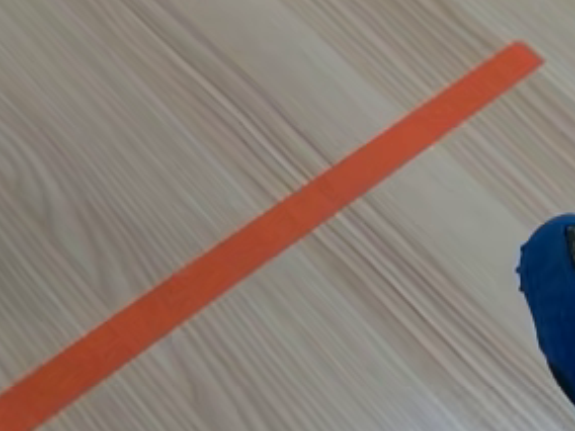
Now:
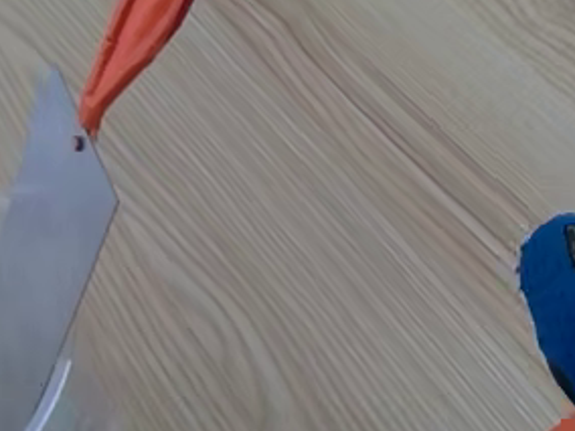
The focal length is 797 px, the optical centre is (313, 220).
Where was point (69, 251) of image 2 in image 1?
out of view
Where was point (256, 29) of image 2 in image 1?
out of view
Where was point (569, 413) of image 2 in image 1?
[271, 208]
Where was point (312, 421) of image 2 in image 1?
[84, 218]
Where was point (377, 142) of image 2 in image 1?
[139, 30]
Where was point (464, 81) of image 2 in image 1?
out of view
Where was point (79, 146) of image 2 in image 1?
out of view
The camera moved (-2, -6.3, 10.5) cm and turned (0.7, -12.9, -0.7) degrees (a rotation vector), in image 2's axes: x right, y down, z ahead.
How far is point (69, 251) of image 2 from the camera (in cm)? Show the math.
Same point in image 1: out of view, so can't triangulate
Depth by eye: about 16.9 cm
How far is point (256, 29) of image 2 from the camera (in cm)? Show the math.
Same point in image 1: out of view, so can't triangulate
Depth by eye: about 34.7 cm
